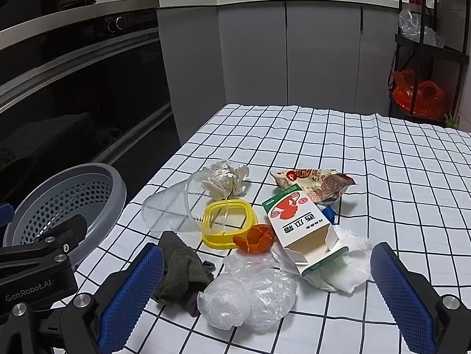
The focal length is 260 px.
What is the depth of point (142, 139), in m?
0.782
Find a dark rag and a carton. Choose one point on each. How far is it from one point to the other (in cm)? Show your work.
Dark rag: at (187, 275), depth ≈ 21.4 cm
Carton: at (308, 237), depth ≈ 23.2 cm
Gap in the image plane ≈ 11.5 cm
Depth gap = 23.2 − 21.4 = 1.8 cm
Straight-line distance = √(gap in the image plane² + depth gap²) = √(11.5² + 1.8²) = 11.6 cm
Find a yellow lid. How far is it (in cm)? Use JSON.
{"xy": [218, 241], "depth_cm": 28.7}
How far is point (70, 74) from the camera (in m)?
0.448
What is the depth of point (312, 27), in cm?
103.8
